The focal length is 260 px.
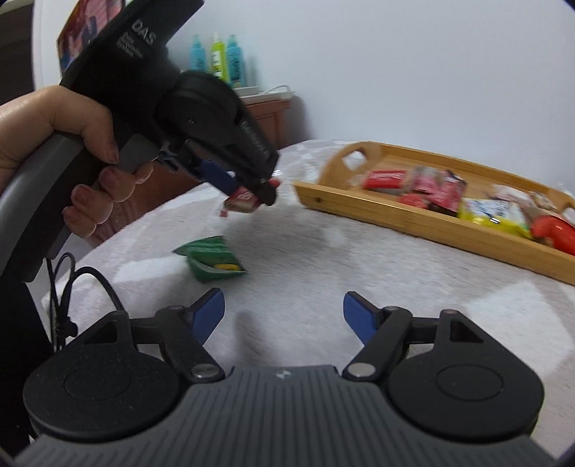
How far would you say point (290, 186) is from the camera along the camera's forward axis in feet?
1.151

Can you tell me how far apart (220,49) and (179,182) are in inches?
16.98

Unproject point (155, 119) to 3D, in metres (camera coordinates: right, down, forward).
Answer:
(-0.071, -0.061, 0.128)

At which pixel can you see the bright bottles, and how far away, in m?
(219, 58), 0.611 m

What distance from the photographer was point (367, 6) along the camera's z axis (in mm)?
472

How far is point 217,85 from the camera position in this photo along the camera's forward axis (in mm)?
118

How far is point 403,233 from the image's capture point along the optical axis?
240mm

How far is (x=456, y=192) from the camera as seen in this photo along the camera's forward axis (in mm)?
253

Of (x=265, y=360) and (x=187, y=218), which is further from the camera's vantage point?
(x=187, y=218)

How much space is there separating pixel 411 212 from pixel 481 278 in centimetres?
8.7

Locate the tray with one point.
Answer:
(413, 216)

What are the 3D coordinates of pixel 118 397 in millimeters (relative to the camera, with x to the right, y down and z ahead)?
(-36, 36, 41)

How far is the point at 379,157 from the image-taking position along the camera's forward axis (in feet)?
1.362

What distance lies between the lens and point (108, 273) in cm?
24.1

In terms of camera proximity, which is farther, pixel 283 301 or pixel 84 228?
pixel 283 301

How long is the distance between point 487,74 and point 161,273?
71.6 cm

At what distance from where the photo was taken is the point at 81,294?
0.698 ft

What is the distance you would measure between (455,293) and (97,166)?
0.820ft

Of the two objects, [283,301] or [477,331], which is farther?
[283,301]
